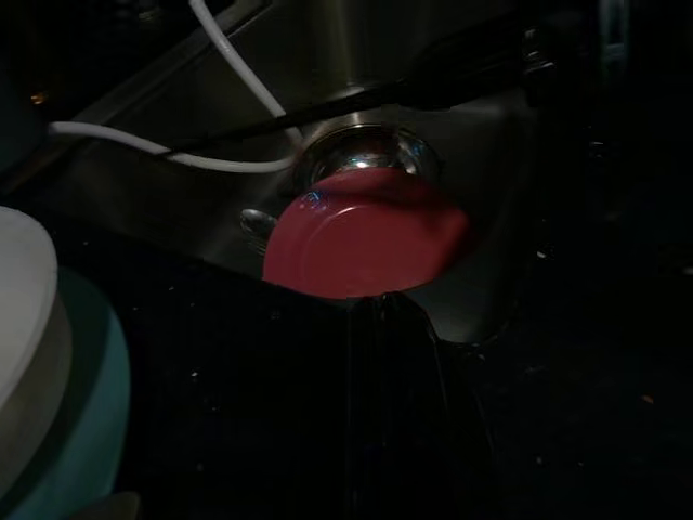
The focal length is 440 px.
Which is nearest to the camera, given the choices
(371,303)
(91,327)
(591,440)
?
(371,303)

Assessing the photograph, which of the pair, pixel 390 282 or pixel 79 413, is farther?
pixel 390 282

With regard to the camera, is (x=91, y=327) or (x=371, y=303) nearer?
(x=371, y=303)

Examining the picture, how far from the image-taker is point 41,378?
0.504ft

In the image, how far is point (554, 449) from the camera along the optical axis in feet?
0.419

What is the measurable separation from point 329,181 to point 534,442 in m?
0.400

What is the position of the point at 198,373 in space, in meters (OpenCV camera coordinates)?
(-0.057, 0.046, 0.177)

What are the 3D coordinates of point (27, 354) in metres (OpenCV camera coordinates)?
(-0.099, 0.031, 0.140)

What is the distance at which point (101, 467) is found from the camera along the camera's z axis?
0.153 m

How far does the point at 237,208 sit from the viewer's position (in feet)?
1.849

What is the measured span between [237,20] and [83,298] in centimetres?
41.4

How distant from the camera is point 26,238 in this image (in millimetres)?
176

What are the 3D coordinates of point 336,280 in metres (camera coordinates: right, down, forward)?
(-0.007, 0.022, 0.449)

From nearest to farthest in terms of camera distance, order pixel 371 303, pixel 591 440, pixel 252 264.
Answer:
pixel 371 303 → pixel 591 440 → pixel 252 264

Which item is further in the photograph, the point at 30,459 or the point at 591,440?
the point at 30,459

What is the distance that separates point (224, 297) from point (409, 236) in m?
0.289

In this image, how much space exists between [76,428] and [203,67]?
0.411 m

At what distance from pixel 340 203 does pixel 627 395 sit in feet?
1.254

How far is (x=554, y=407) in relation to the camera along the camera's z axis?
13.5 centimetres

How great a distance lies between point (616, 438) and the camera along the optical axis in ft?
0.415

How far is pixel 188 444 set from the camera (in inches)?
6.16

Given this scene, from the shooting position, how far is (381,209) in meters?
0.482

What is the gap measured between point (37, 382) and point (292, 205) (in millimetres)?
353
